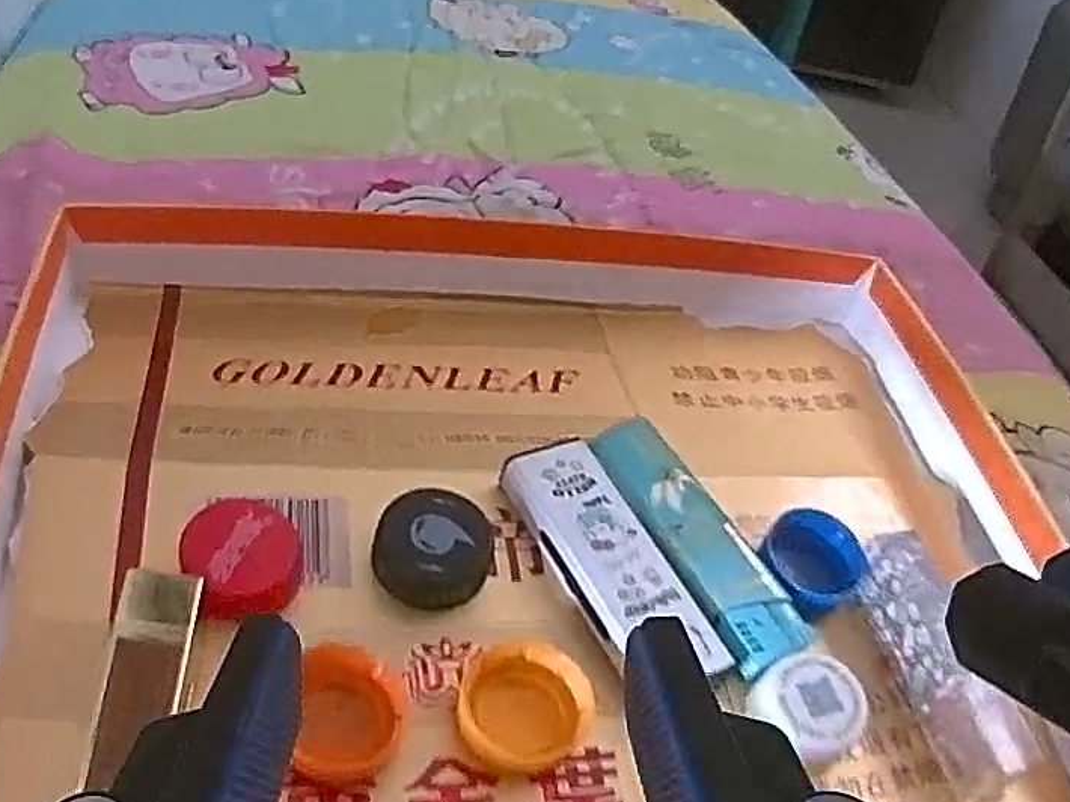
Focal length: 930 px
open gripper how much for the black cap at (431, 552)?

1.1 in.

